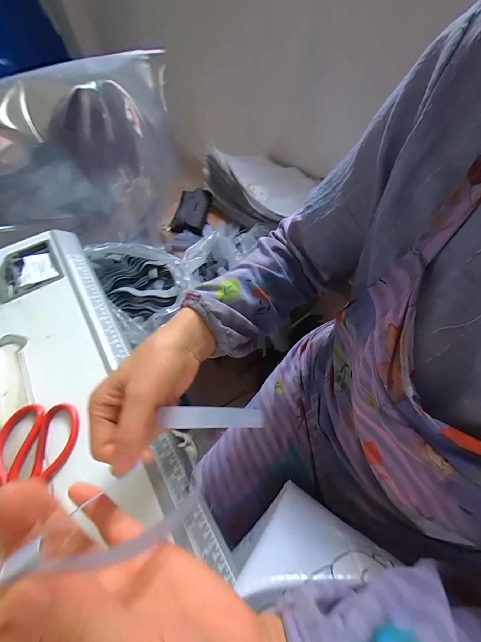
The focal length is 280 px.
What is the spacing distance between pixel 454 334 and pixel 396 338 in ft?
0.13

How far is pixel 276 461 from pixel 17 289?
0.50 metres

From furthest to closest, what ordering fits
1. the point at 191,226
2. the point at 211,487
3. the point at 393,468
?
the point at 191,226
the point at 211,487
the point at 393,468

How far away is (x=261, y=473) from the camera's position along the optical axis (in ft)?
1.41

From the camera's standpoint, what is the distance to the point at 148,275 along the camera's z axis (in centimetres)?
70.0

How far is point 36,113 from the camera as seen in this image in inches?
25.64

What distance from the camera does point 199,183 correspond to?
1.18m

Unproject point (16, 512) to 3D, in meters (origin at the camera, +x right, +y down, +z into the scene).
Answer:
(-0.105, 0.090, 0.129)

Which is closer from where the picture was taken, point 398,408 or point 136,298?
point 398,408

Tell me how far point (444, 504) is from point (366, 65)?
34.91 inches

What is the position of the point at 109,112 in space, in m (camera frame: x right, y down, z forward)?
(-0.323, -0.517, 0.682)

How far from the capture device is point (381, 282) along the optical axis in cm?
25.9

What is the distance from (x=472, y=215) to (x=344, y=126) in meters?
0.79

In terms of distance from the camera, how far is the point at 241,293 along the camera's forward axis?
1.019ft

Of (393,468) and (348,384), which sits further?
(348,384)

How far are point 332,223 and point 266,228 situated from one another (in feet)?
1.92

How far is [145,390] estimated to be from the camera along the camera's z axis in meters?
0.22

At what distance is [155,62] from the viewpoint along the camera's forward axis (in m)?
0.67

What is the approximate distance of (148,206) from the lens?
33.67 inches

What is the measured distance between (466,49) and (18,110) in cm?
82.3

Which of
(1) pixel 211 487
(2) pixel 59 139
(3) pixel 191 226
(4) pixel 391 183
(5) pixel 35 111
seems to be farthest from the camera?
(3) pixel 191 226

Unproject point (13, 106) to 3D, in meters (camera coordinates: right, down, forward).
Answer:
(-0.496, -0.468, 0.601)

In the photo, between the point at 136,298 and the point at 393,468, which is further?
the point at 136,298
